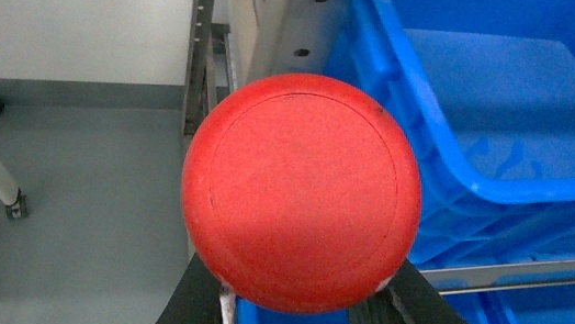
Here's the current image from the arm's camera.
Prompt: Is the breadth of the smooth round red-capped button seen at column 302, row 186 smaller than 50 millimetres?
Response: Yes.

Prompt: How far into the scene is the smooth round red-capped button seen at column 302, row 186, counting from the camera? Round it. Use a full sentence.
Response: The camera sees the smooth round red-capped button seen at column 302, row 186 at a depth of 7 centimetres.

